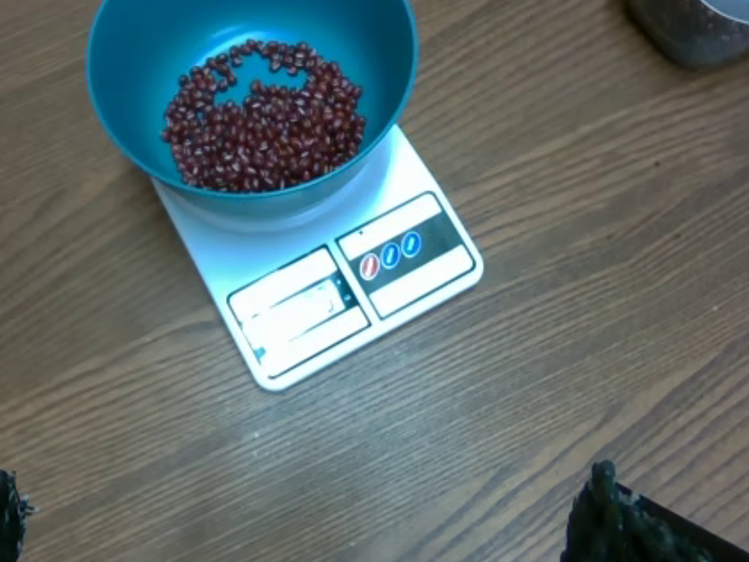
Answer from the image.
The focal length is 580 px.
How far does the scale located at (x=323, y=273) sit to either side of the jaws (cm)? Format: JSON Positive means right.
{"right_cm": 1.2}

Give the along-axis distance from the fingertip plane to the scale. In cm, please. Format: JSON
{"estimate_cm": 24.5}

